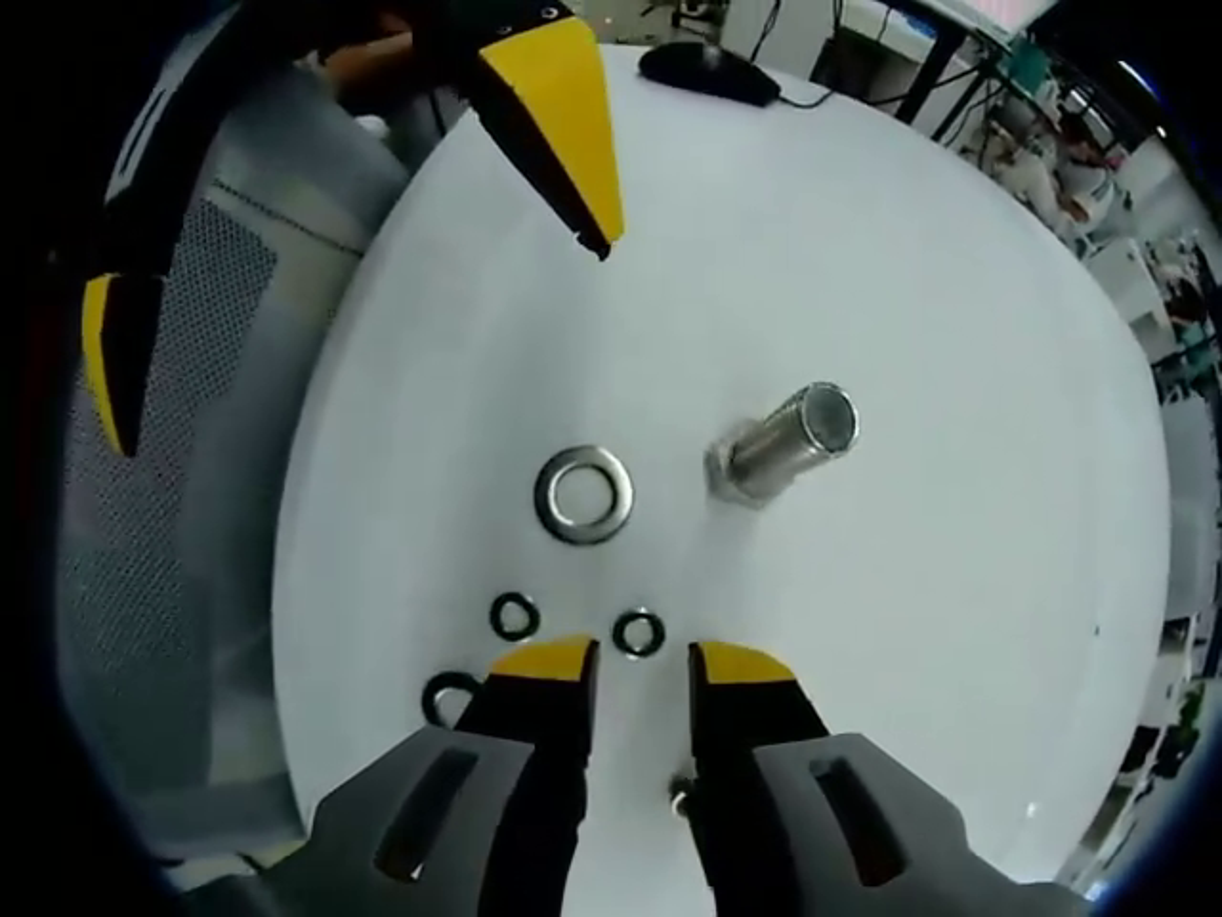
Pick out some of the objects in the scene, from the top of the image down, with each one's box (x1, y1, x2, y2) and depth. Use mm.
- silver metal bolt: [706, 382, 859, 508]; 85 mm
- silver metal washer: [535, 445, 634, 546]; 147 mm
- small black ring: [420, 671, 481, 728]; 129 mm

